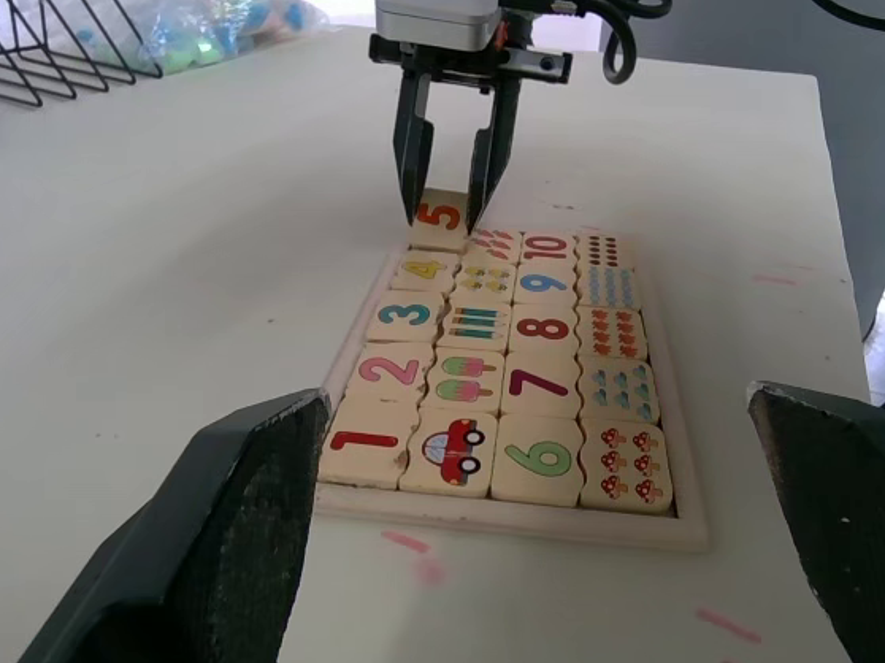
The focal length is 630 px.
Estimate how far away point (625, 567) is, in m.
0.175
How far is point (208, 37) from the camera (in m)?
0.618
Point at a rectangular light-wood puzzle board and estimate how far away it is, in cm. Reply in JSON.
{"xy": [501, 383], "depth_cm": 23.2}
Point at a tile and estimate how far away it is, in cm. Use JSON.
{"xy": [536, 470], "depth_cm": 19.7}
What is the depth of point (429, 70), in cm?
29.5
